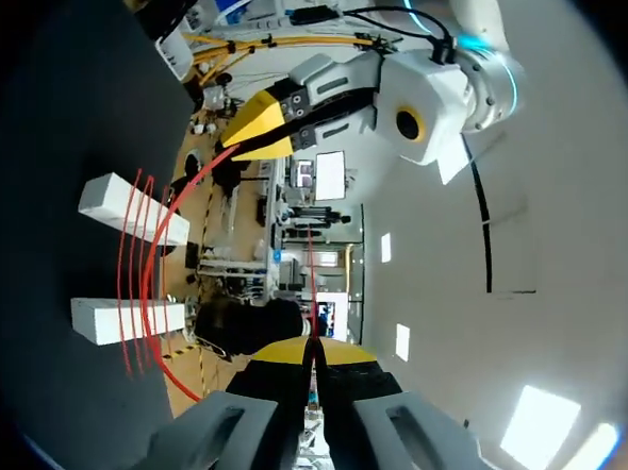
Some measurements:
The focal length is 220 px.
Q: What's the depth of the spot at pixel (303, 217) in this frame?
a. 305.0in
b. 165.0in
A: b
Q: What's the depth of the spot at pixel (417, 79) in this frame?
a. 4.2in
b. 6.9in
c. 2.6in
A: a
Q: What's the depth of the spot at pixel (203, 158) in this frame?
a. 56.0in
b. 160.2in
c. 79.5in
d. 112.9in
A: c
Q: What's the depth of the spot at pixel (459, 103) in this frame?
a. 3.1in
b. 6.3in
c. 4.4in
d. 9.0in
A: c
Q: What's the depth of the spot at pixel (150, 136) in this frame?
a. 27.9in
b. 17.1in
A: b
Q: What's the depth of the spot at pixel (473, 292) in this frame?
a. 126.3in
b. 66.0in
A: b
